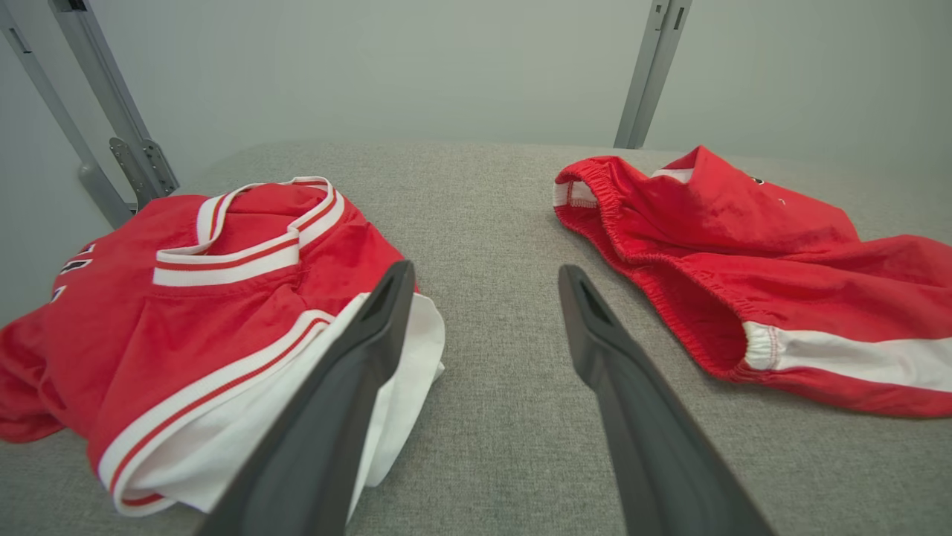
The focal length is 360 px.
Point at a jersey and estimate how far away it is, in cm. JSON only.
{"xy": [208, 298], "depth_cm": 17.1}
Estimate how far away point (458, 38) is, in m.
0.54
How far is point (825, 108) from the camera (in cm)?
66.4
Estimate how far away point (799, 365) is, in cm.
17.8
